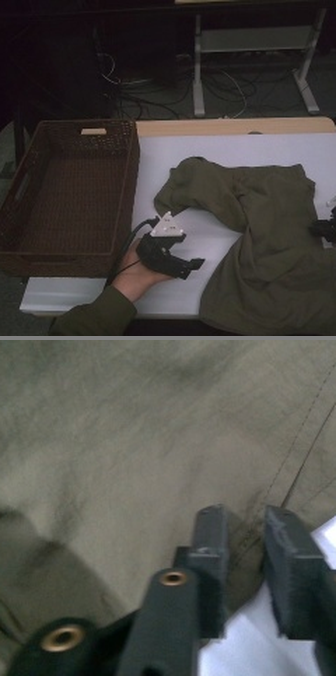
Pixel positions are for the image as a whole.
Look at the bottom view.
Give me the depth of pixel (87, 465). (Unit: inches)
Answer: around 4.8 in
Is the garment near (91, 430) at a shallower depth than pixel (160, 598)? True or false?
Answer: false
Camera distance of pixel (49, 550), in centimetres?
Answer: around 11.5 cm
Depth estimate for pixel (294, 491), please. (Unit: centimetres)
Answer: around 10.9 cm
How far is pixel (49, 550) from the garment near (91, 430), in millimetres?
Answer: around 48 mm
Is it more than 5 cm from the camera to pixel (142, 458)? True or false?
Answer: true
